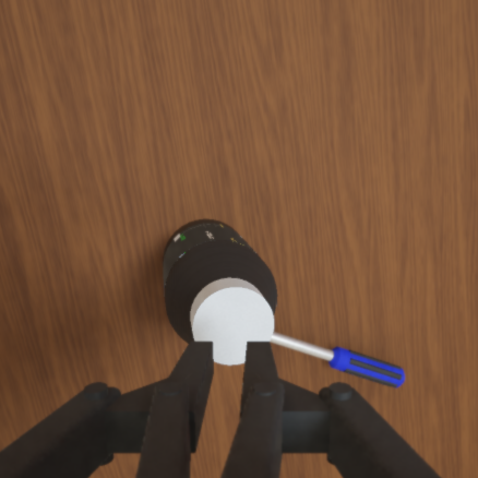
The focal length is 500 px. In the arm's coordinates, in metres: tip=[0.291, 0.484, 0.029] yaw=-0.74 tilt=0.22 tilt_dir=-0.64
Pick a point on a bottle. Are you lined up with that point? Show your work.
Bottle: pixel (217, 289)
Spot straight below the gripper: (210, 300)
Error right in the image ≈ 0.002 m
Error up in the image ≈ 0.003 m
Image right, in the arm's axes = (cos(yaw), sin(yaw)) = (cos(-0.74), sin(-0.74)) = (0.738, -0.674)
Image up, in the arm's axes = (-sin(yaw), cos(yaw)) = (0.674, 0.738)
Move = error right × image right + error up × image up = 0.002 × (0.738, -0.674) + 0.003 × (0.674, 0.738) = (0.003, 0.001) m
Target = tip + move = (0.291, 0.484) + (0.003, 0.001) = (0.294, 0.485) m
Length of the move = √(0.003² + 0.001²) = 0.003 m
Lined up (within 0.02 m)? 0.003 < 0.02, so yes
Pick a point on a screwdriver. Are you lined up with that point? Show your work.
Screwdriver: pixel (347, 361)
Spot straight below the gripper: (210, 300)
Error right in the image ≈ 0.090 m
Error up in the image ≈ -0.075 m
Image right, in the arm's axes = (cos(yaw), sin(yaw)) = (cos(-0.74), sin(-0.74)) = (0.738, -0.674)
Image up, in the arm's axes = (-sin(yaw), cos(yaw)) = (0.674, 0.738)
Move = error right × image right + error up × image up = 0.090 × (0.738, -0.674) + (-0.075) × (0.674, 0.738) = (0.016, -0.116) m
Target = tip + move = (0.291, 0.484) + (0.016, -0.116) = (0.307, 0.368) m
Length of the move = √(0.016² + (-0.116)²) = 0.117 m
Lined up (within 0.02 m)? 0.117 ≥ 0.02, so no
